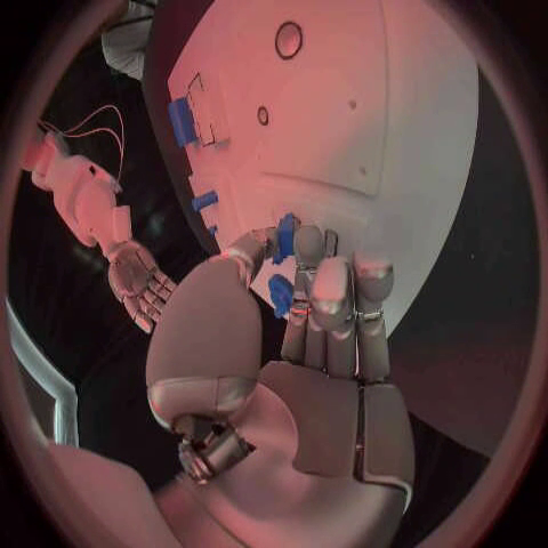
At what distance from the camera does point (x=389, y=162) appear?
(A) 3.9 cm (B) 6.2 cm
B
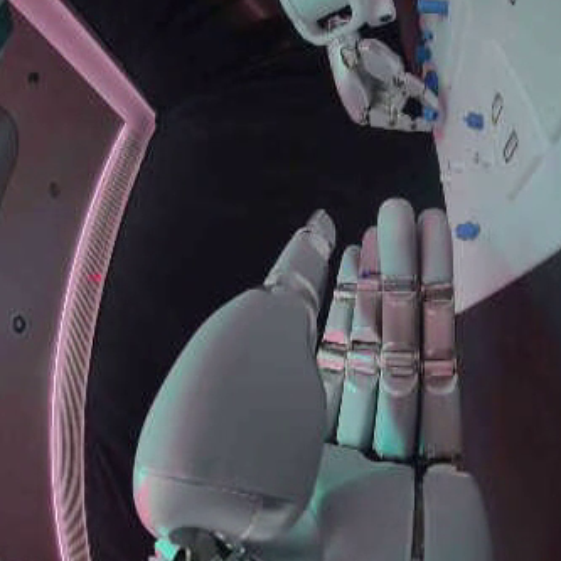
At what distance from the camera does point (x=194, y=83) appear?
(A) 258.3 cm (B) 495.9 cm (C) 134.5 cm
C
